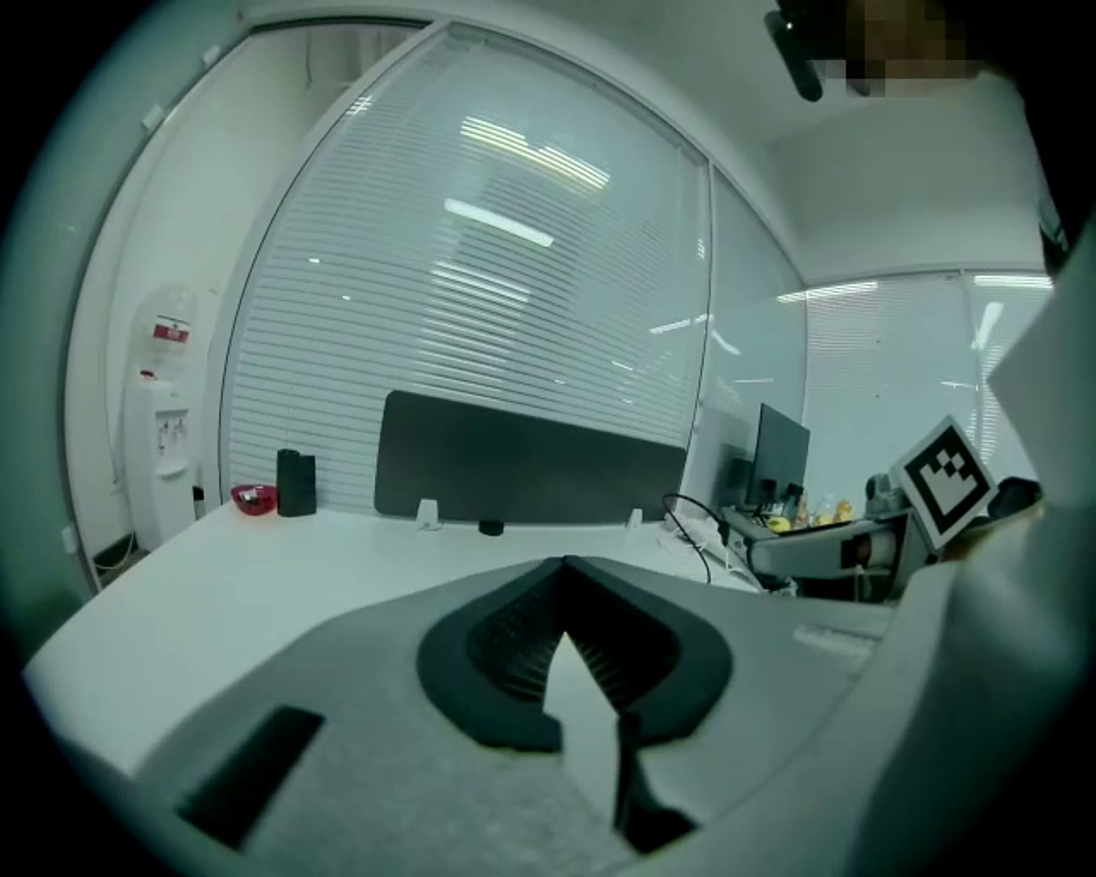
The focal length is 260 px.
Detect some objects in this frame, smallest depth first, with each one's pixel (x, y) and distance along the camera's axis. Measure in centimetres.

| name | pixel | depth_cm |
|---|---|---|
| dark gray desk divider | [478, 463] | 49.4 |
| black computer monitor | [781, 453] | 83.3 |

